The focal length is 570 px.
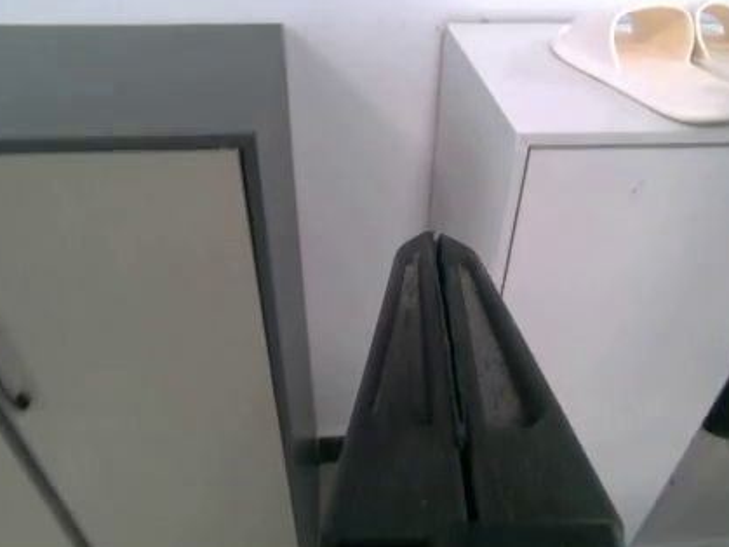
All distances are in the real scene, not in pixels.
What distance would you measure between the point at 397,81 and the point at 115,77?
275 mm

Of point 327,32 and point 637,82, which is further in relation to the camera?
point 327,32

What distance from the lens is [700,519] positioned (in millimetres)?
763

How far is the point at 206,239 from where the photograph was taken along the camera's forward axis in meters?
0.405

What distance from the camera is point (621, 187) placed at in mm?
388

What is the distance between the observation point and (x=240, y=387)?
1.617 ft

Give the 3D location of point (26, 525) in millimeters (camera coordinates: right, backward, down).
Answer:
(-348, -593, 260)

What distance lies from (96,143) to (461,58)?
0.999ft

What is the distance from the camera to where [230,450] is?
1.782 ft

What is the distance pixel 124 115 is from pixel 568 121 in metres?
0.297

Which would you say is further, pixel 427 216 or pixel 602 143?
pixel 427 216

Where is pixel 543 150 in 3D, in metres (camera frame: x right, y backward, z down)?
(0.119, -0.369, -0.081)

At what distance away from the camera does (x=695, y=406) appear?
0.545 m

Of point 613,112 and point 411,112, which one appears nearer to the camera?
point 613,112

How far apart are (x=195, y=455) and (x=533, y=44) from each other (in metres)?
0.494

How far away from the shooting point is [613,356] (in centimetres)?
49.4

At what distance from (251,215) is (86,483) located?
0.351 meters

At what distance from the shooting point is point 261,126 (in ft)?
1.299

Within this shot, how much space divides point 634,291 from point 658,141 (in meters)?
0.131

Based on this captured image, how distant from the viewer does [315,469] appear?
84.5 centimetres

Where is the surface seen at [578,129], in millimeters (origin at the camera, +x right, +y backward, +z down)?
(142, -368, -95)
